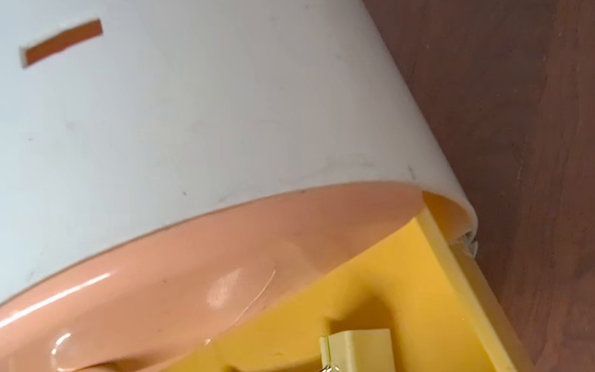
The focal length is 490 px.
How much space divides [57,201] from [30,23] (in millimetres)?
44

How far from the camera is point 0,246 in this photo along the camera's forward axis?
107 millimetres

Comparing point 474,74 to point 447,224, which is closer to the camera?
point 447,224

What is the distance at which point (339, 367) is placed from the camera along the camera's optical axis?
8.13 inches

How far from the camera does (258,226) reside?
11.2 cm

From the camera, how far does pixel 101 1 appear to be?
12.3cm

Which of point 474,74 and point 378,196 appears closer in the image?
point 378,196

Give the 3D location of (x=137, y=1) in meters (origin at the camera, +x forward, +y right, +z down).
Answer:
(0.124, -0.039, -0.041)

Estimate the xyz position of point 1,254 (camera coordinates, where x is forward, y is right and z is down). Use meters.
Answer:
(0.106, -0.066, 0.014)

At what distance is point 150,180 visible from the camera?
10.8cm

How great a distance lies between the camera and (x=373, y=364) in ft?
0.67

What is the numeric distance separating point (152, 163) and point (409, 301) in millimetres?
137

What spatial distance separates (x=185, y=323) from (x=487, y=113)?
0.23m

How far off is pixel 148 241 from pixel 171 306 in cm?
2.8

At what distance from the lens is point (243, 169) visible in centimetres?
11.2

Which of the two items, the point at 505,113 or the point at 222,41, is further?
the point at 505,113

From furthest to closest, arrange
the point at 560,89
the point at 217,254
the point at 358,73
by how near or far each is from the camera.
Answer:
the point at 560,89, the point at 358,73, the point at 217,254

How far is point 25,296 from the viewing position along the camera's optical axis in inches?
4.02

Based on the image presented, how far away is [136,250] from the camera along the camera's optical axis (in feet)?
0.34

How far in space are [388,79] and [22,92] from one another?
0.324ft

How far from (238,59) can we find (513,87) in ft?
0.76

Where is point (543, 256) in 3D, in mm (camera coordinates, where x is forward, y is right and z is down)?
(279, 137, 38)

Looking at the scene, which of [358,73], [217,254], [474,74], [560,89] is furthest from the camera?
[474,74]
